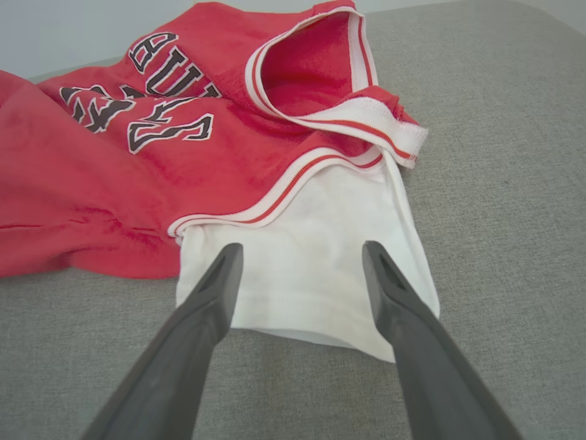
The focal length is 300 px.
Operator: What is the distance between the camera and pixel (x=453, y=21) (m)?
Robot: About 0.326 m.
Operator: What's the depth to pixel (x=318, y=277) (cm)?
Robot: 14.2 cm.
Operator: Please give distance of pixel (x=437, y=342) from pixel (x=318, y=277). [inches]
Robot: It's about 3.1 in.
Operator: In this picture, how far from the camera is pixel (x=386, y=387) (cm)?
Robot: 13.6 cm or so.
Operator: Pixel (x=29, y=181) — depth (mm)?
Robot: Estimated at 207 mm.
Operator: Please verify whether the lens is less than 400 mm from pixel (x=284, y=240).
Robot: Yes
